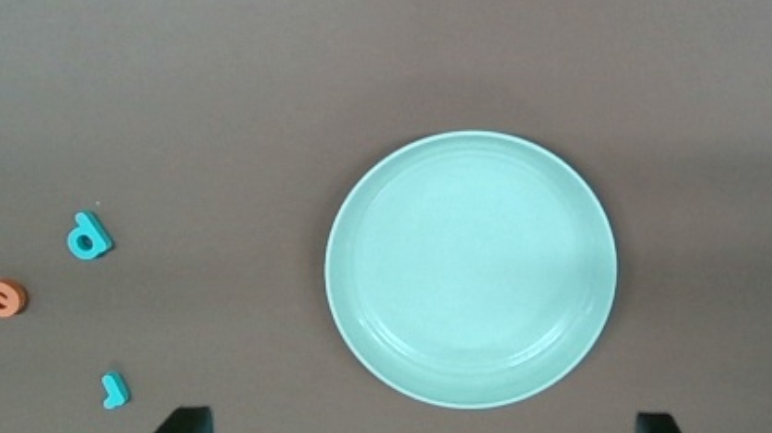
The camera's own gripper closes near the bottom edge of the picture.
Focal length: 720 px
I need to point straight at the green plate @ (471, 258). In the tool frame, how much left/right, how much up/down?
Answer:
Go 0.9 centimetres to the right and 4.4 centimetres down.
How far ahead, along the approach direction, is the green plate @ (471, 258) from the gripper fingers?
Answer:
34.1 centimetres more.
